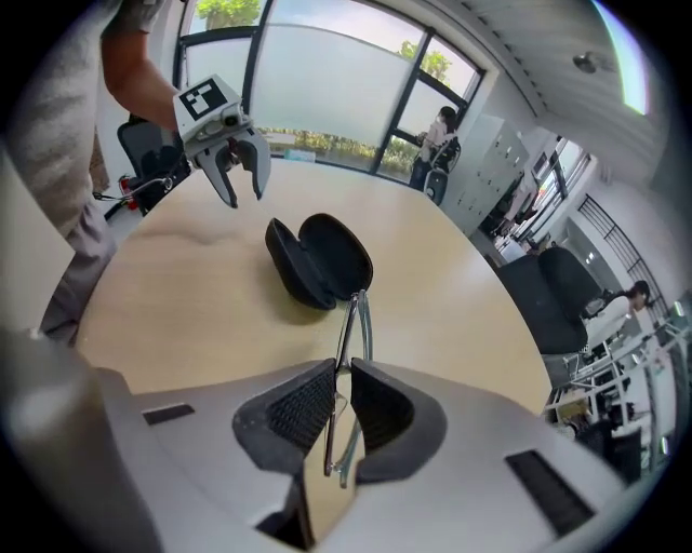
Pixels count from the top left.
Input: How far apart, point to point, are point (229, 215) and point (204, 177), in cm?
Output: My estimate is 26 centimeters.
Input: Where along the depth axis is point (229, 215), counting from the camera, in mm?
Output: Point (229, 215) sits about 290 millimeters away.
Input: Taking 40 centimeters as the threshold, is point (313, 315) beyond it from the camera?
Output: Nope.
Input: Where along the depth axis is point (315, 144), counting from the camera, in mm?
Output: 1696 millimeters, roughly.
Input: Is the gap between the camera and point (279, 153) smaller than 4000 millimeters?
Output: Yep.
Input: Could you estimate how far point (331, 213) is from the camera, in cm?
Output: It's about 38 centimeters away.
